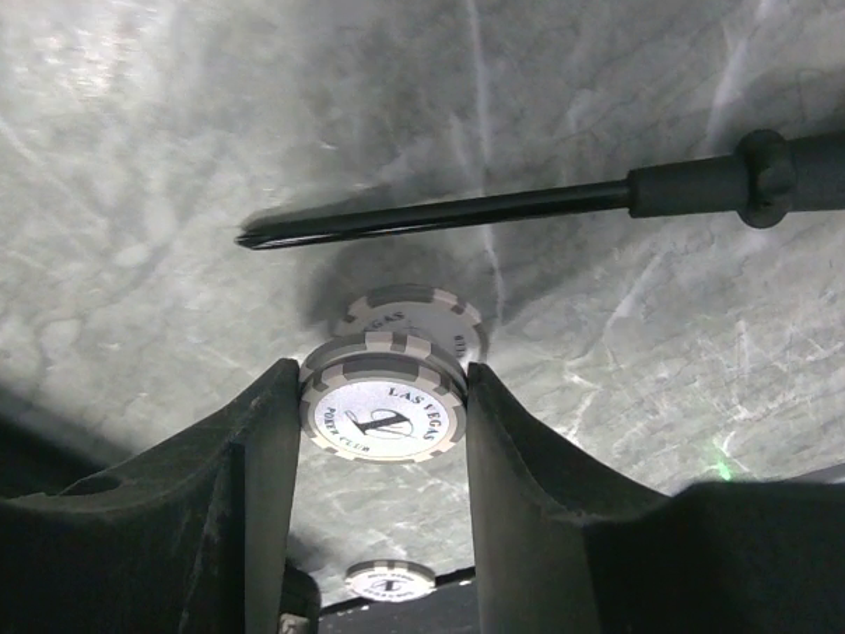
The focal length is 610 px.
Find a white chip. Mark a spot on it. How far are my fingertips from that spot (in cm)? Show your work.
Where the fingertips would meet: pixel (384, 371), depth ≈ 14.9 cm
White chip: pixel (382, 578), depth ≈ 26.5 cm
Forward = object depth - fingertip depth = 26.5 - 14.9 = 11.6 cm
Right of the fingertips ≈ -0.6 cm
Down from the fingertips ≈ 10.5 cm
Distance = √(forward² + right² + down²) = √(11.6² + (-0.6)² + 10.5²) = 15.7 cm
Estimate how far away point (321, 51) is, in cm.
10.6
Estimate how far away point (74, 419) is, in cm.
18.9
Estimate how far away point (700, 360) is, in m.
0.161
